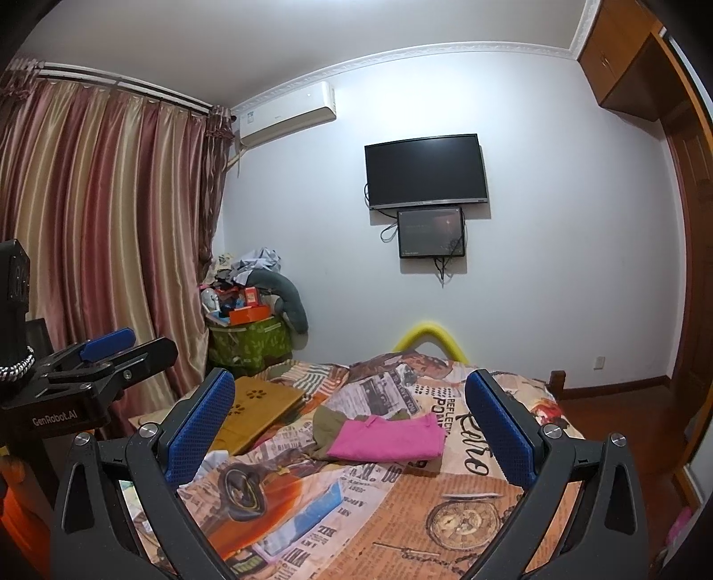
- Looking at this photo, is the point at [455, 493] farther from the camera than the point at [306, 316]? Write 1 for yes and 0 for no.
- 0
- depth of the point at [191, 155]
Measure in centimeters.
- 177 centimetres.
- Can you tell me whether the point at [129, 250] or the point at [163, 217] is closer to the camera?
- The point at [129, 250].
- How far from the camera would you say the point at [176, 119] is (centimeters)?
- 156 centimetres.
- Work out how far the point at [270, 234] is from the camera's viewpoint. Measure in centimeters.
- 204 centimetres.
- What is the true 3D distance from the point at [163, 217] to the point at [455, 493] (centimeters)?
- 213 centimetres.
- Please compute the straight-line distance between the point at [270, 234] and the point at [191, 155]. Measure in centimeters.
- 100 centimetres.
